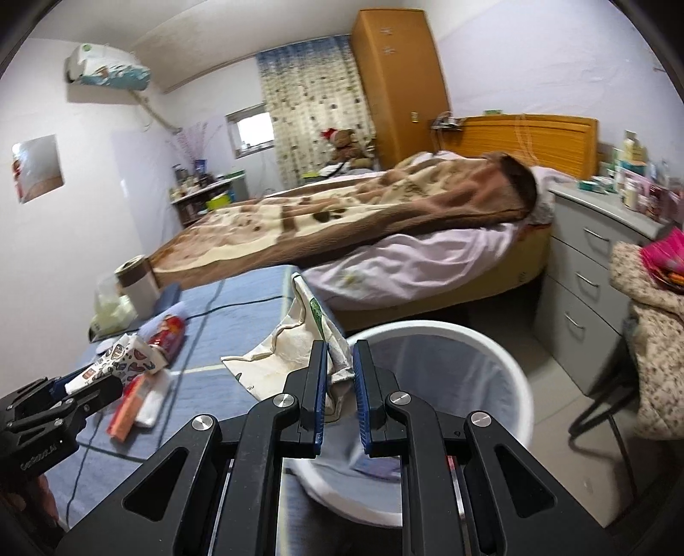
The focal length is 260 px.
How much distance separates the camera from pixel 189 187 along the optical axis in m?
2.29

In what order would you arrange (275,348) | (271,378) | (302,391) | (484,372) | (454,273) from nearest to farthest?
(302,391)
(271,378)
(275,348)
(484,372)
(454,273)

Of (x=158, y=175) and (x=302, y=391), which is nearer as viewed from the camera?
(x=302, y=391)

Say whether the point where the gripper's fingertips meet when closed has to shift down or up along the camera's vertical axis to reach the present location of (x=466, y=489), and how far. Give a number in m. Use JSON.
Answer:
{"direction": "down", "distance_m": 0.021}

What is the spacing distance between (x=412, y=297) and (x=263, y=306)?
0.37 metres

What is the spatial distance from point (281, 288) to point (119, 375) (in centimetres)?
35.4

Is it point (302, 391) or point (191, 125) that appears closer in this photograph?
point (302, 391)

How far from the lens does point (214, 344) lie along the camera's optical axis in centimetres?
37.0

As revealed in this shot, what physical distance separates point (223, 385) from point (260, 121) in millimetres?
2844

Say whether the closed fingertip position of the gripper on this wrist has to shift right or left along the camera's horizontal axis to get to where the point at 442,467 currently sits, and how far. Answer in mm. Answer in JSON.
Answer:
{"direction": "right", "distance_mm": 25}

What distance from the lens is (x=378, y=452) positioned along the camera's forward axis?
2.61 inches

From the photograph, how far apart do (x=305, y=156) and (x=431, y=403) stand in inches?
104.40

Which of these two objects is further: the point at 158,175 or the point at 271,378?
the point at 158,175

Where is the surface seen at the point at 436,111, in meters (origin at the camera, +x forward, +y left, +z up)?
(1.670, -0.813, 1.382)

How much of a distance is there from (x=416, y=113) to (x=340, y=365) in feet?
7.15

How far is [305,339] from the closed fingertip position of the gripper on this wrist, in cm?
3.0

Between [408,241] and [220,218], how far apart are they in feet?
3.98

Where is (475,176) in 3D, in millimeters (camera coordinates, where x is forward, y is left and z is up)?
(767, -484, 370)

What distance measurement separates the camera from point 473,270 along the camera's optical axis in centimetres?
61.6

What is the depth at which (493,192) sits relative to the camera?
68.3 cm

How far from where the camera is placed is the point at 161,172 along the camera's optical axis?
2009mm

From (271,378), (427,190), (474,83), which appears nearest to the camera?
(271,378)

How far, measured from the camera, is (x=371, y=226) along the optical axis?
0.68m

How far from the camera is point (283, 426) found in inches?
2.76

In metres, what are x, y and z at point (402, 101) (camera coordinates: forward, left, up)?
(1.639, -0.517, 1.415)

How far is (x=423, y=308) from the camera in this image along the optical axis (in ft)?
2.26

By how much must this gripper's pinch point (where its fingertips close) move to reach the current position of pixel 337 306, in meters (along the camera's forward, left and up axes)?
(0.523, -0.003, -0.021)
